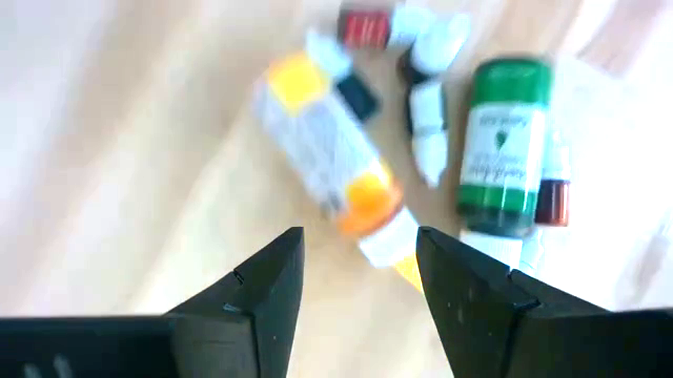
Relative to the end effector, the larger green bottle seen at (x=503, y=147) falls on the right.
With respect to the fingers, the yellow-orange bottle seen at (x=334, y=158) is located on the left.
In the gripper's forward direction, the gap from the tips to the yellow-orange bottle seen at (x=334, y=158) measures 3.8 centimeters.
